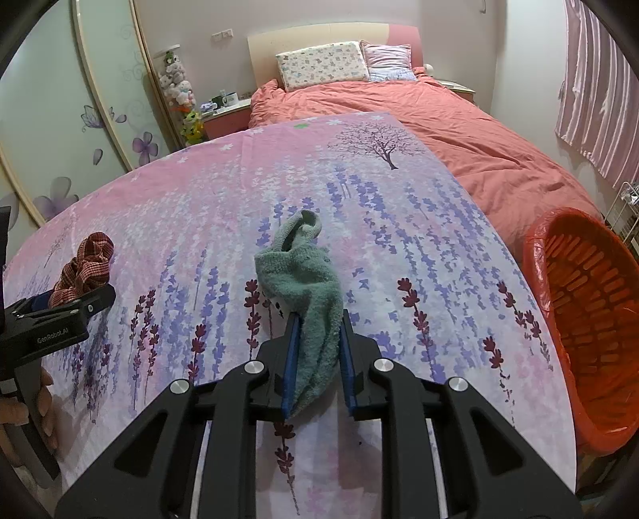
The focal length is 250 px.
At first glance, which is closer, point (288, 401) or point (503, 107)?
point (288, 401)

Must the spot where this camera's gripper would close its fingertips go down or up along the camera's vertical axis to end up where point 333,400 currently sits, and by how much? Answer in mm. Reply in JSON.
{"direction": "down", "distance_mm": 29}

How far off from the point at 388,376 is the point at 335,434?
51 mm

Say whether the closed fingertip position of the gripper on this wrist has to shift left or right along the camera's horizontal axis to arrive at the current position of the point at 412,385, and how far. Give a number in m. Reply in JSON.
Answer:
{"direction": "right", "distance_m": 0.027}

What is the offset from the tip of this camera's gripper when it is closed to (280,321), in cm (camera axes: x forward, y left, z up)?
(0.4, 2.3, 0.2)

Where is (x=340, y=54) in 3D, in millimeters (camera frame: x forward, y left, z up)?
(1378, -160, 1551)

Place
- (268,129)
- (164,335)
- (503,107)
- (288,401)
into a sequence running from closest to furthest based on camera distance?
(288,401)
(164,335)
(268,129)
(503,107)

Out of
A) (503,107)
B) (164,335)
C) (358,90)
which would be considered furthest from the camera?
(503,107)

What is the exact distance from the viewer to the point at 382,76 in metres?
1.46

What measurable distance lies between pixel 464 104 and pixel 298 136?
148.5 centimetres

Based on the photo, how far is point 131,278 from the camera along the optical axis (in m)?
0.17

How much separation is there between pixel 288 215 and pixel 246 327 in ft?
0.31

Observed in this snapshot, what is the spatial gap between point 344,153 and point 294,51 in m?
1.83

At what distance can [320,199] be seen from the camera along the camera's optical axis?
0.20 m

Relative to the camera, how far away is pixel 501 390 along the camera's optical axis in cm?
8.9

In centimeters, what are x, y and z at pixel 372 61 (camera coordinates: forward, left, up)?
(144.1, -41.6, 155.3)

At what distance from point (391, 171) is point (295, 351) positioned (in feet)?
0.61

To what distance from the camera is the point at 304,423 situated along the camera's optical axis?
0.10 m

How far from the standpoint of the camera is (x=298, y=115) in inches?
42.00

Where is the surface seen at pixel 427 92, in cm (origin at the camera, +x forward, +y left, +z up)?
(127.0, -72.9, 113.6)

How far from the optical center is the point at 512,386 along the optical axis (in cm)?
8.8

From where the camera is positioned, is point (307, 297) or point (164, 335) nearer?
point (307, 297)

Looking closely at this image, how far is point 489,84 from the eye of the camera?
1692 mm

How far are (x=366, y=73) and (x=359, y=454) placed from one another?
206.9cm

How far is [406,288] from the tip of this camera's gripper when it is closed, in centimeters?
5.4

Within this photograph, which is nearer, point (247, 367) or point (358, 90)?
point (247, 367)

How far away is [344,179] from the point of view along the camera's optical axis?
0.697 feet
